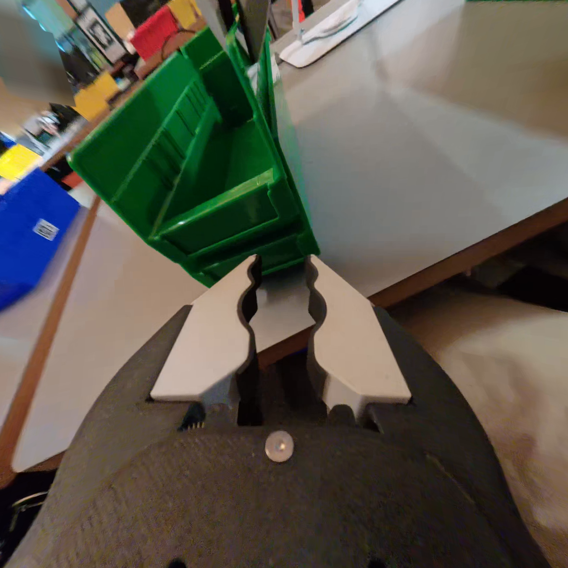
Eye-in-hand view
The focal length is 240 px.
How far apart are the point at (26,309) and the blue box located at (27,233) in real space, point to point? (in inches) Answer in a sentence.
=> The 3D distance between the point at (26,309) and the blue box located at (27,233) comes to 6.3 inches.
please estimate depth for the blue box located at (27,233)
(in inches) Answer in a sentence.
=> The estimated depth of the blue box located at (27,233) from the camera is 18.5 inches.
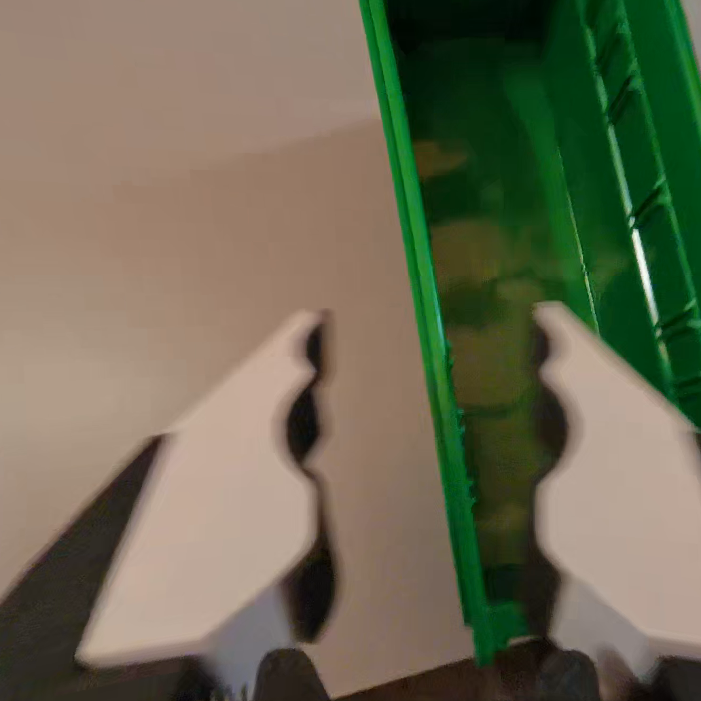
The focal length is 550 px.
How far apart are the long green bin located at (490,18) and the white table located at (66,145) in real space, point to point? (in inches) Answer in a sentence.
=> The 3D distance between the long green bin located at (490,18) and the white table located at (66,145) comes to 10.0 inches.
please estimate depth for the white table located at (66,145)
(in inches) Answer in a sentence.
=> The estimated depth of the white table located at (66,145) from the camera is 14.1 inches.
